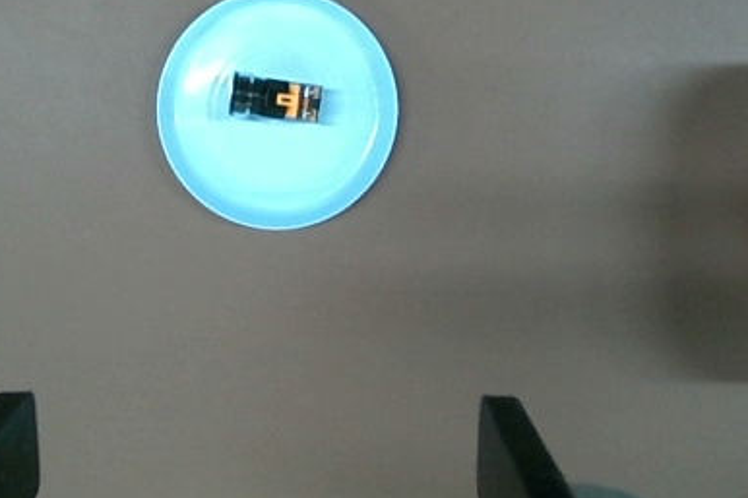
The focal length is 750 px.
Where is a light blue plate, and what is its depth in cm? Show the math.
Pixel: (262, 173)
Edge pixels: (157, 109), (398, 109)
Apparent size = 398 - 157 = 241 px
Physical size ≈ 18.7 cm
Distance from the camera = focal length · physical size / apparent size = 750 · 18.7 / 241 = 58.2 cm
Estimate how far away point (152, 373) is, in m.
0.607
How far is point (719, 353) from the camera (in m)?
0.606
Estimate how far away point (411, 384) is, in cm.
60.7
